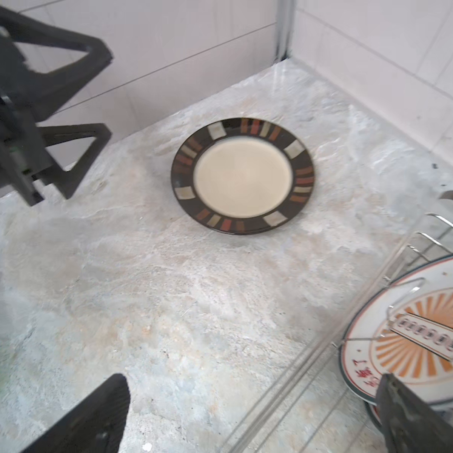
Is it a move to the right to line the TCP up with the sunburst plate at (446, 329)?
yes
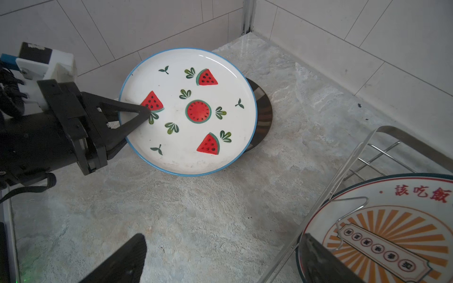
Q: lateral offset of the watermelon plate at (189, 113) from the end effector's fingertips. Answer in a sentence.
For the fingers to line up with the watermelon plate at (189, 113), the hand should shift 1.7 in left.
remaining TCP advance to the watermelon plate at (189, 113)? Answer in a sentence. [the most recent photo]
The forward offset of the watermelon plate at (189, 113) from the gripper's fingertips along the gripper's pointing direction is 7.6 in.
